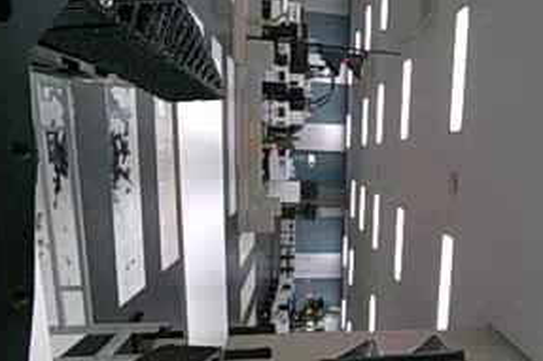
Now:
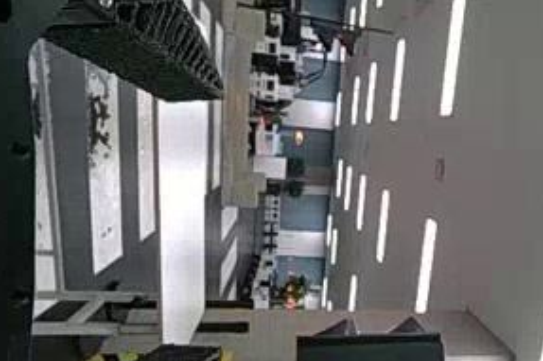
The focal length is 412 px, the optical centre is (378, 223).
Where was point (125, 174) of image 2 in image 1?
[147, 207]
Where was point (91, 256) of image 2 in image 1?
[116, 288]
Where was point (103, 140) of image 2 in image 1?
[124, 176]
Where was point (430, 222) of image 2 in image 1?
[446, 238]
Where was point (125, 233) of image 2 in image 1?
[148, 264]
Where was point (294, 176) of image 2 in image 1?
[308, 199]
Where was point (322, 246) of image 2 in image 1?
[339, 267]
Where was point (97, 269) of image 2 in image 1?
[122, 301]
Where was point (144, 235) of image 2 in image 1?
[166, 265]
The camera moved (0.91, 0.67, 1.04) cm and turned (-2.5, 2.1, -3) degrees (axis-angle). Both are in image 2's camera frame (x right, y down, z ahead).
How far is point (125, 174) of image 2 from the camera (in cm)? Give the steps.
Match in image 1: (147, 207)
Lens distortion: small
Without the rotation = (147, 207) rotated by (2.5, -2.1, 3) degrees = (128, 176)
Parallax in x = 128 − 125 = 3 px, too small to triangulate
Depth by eye ≈ 275.3 cm
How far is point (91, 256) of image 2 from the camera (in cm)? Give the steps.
Match in image 1: (116, 288)
Lens distortion: small
Without the rotation = (116, 288) rotated by (2.5, -2.1, 3) degrees = (93, 257)
Parallax in x = 93 − 91 = 2 px, too small to triangulate
Depth by eye ≈ 235.3 cm
